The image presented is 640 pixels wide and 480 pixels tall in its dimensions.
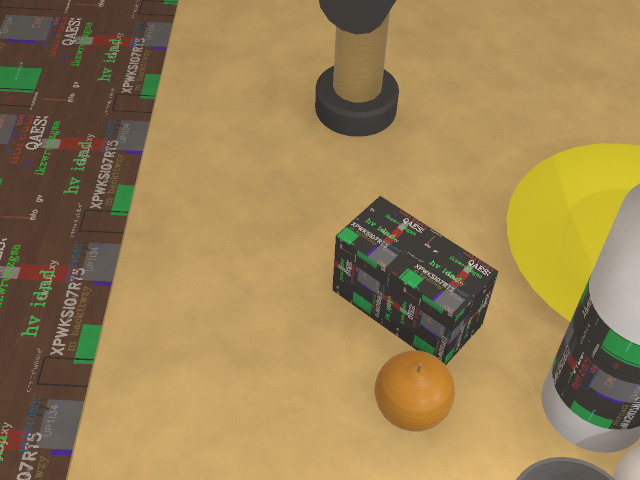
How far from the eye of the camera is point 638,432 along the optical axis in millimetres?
716

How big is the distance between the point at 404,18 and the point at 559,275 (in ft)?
1.326

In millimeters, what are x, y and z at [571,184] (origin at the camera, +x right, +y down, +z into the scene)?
(251, -55, 903)

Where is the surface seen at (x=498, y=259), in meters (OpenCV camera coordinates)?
(0.168, 0.018, 0.853)

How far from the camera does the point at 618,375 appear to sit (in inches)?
25.42

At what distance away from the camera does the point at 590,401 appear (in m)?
0.685

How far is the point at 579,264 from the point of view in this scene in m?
0.847

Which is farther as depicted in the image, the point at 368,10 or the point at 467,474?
the point at 368,10

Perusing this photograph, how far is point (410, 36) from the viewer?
3.469 feet

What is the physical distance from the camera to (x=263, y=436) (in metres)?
0.732

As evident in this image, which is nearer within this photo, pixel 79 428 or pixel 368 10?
pixel 79 428

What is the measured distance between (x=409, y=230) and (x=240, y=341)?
175 mm

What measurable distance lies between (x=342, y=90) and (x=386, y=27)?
85mm

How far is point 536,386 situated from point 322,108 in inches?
14.22

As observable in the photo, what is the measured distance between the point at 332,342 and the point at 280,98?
0.316 meters

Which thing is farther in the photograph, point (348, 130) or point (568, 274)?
point (348, 130)

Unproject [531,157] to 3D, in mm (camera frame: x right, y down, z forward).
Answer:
(219, -85, 939)

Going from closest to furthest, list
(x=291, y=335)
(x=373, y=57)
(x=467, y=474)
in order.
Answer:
(x=467, y=474)
(x=291, y=335)
(x=373, y=57)

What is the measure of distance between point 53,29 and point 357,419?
1.835 meters

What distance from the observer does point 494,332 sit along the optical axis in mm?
801

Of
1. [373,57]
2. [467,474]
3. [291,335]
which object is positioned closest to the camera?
[467,474]

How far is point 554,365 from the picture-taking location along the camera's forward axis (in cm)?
72.6

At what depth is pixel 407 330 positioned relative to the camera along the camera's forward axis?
777 millimetres
